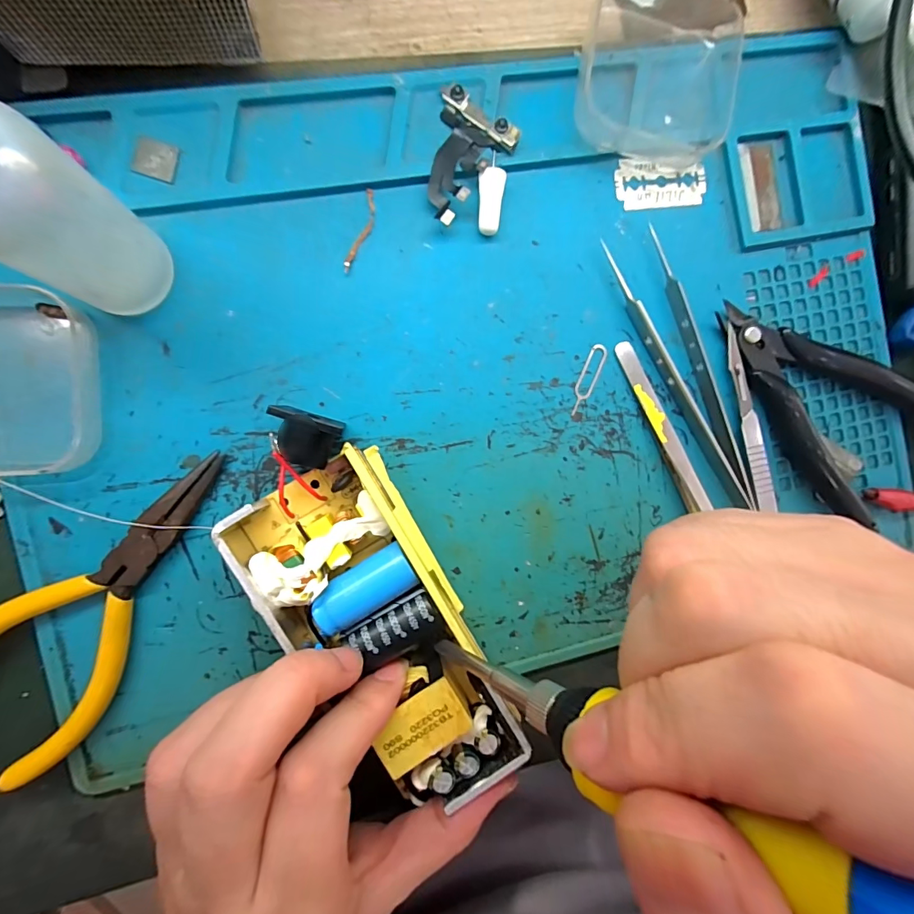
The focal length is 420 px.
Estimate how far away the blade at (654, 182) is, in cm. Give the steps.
Endpoints: (613, 184), (706, 184)
True size ≈ 4.1 cm
Apparent size = 706 - 613 = 93 px
Depth = focal length × true size / apparent size = 420 × 4.1 / 93 = 18.5 cm
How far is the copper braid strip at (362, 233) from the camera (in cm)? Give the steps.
Endpoints: (374, 192), (348, 274)
True size ≈ 3.4 cm
Apparent size = √((374 - 348)² + (274 - 192)²) = 86 px
Depth = focal length × true size / apparent size = 420 × 3.4 / 86 = 16.6 cm
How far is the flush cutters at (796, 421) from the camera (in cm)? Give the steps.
Endpoints: (727, 319), (913, 395)
True size ≈ 9.0 cm
Apparent size = √((913 - 727)² + (395 - 319)²) = 201 px
Depth = focal length × true size / apparent size = 420 × 9.0 / 201 = 18.8 cm
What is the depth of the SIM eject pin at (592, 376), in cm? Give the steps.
Endpoints: (602, 344), (572, 417)
True size ≈ 3.4 cm
Apparent size = √((602 - 572)² + (417 - 344)²) = 79 px
Depth = focal length × true size / apparent size = 420 × 3.4 / 79 = 18.1 cm
